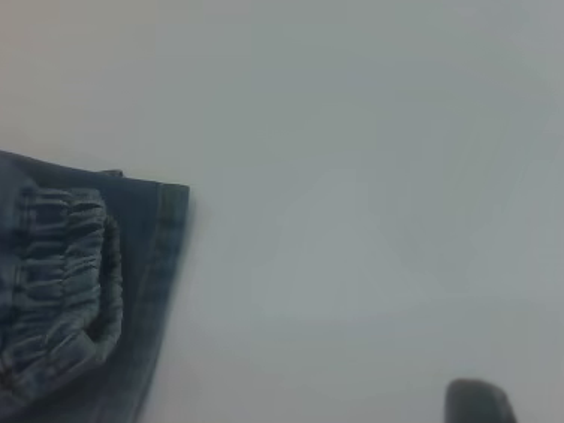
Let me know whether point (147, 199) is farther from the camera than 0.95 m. No
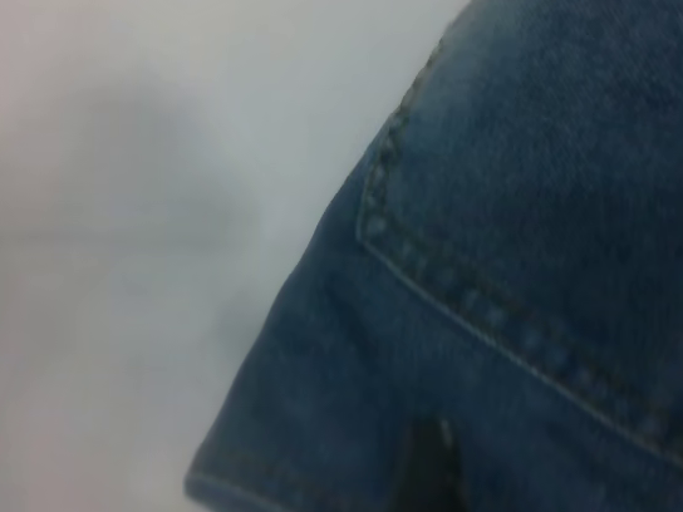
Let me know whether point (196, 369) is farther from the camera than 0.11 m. Yes
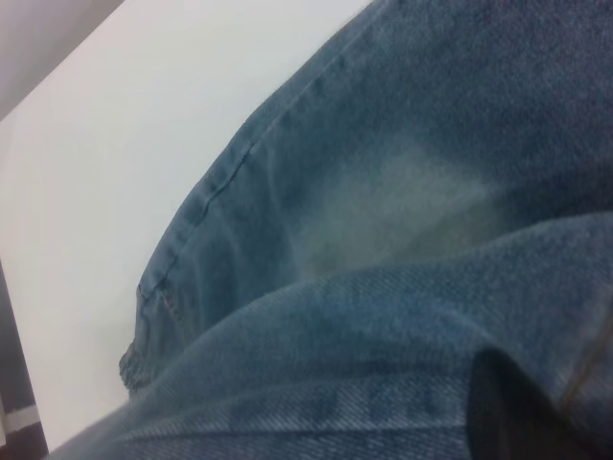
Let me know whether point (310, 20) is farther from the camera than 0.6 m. No
